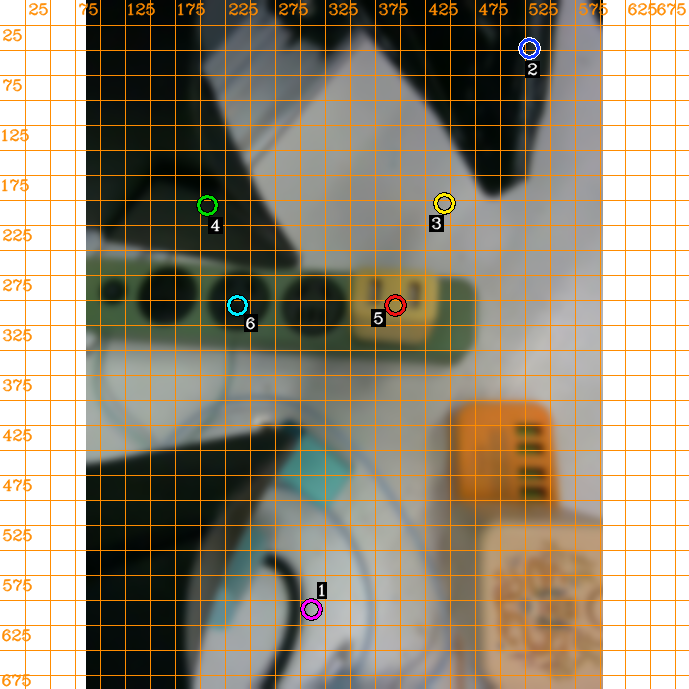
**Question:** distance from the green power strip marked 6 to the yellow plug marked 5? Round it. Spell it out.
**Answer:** Four inches.

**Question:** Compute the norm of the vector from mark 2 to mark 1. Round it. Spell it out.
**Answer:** Ten inches.

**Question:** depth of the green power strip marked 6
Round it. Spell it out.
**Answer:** Ten inches.

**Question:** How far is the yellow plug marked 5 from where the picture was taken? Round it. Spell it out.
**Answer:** Eight inches.

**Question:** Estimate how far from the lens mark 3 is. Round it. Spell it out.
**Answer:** Eleven inches.

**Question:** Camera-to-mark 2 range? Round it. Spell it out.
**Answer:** Four inches.

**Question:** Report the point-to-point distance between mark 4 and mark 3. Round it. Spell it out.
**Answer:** Nine inches.

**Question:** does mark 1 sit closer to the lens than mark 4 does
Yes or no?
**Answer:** No.

